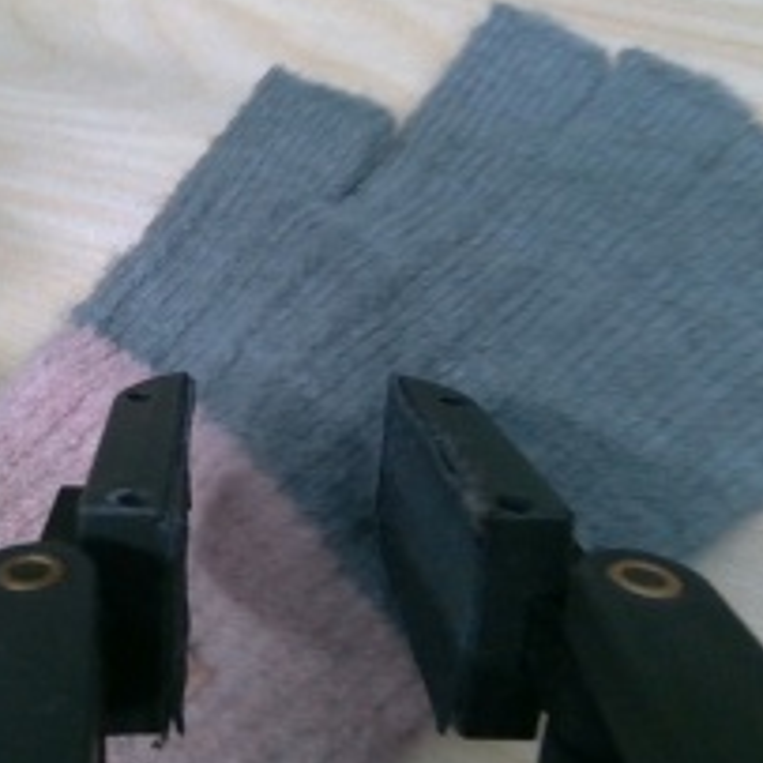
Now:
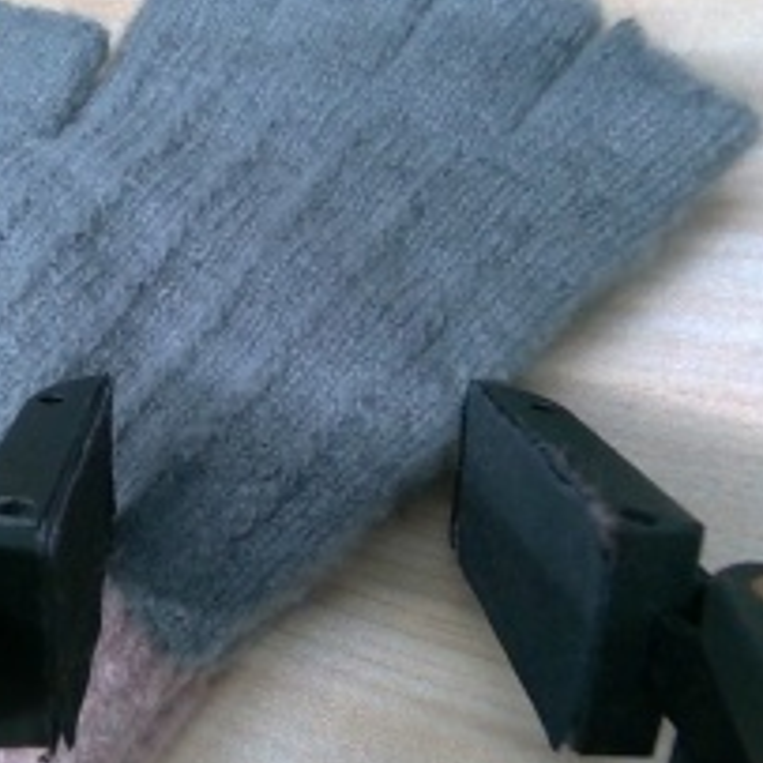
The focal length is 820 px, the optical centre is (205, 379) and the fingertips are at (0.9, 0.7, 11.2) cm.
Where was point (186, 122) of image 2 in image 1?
[473, 219]
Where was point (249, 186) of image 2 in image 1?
[534, 290]
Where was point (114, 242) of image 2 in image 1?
[406, 312]
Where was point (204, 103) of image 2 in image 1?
[491, 206]
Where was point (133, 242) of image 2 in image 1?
[422, 316]
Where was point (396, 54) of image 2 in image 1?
[677, 204]
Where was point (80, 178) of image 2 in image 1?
[374, 246]
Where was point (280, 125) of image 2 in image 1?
[564, 243]
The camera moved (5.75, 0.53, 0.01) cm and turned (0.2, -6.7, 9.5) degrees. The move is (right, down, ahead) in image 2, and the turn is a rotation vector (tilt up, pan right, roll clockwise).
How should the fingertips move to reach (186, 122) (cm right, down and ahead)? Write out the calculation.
Match in image 1: (473, 219)
Lens distortion: small
Without the rotation = (473, 219) rotated by (-0.2, 6.7, -9.5) degrees = (551, 163)
Parallax in x = 551 - 186 = 365 px
Pixels from centre = 551 - 205 = 346 px
Depth = (focal length * move right - pixels from centre * move ahead) / parallax = (820 * 5.75 - 346 * 0.01) / 365 = (4715 - 3.46) / 365 = 4711.54 / 365 = 12.9 cm
Right of the camera = (x - centre x) * depth / focal length = (186 - 205) * 12.9 / 820 = -0.3 cm
Down from the camera = (y - centre y) * depth / focal length = (122 - 379) * 12.9 / 820 = -4.0 cm
From the fingertips = (right, down, depth) - fingertips = (-0.3, -4.0, 12.9) - (0.9, 0.7, 11.2) = (-1.2, -4.7, 1.7) cm
Between the fingers? no
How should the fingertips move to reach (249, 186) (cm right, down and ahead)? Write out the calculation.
Match in image 1: (534, 290)
Lens distortion: small
Without the rotation = (534, 290) rotated by (-0.2, 6.7, -9.5) degrees = (630, 224)
Parallax in x = 630 - 249 = 381 px
Pixels from centre = 630 - 205 = 425 px
Depth = (focal length * move right - pixels from centre * move ahead) / parallax = (820 * 5.75 - 425 * 0.01) / 381 = (4715 - 4.25) / 381 = 4710.75 / 381 = 12.4 cm
Right of the camera = (x - centre x) * depth / focal length = (249 - 205) * 12.4 / 820 = 0.7 cm
Down from the camera = (y - centre y) * depth / focal length = (186 - 379) * 12.4 / 820 = -2.9 cm
From the fingertips = (right, down, depth) - fingertips = (0.7, -2.9, 12.4) - (0.9, 0.7, 11.2) = (-0.2, -3.6, 1.2) cm
Between the fingers? no
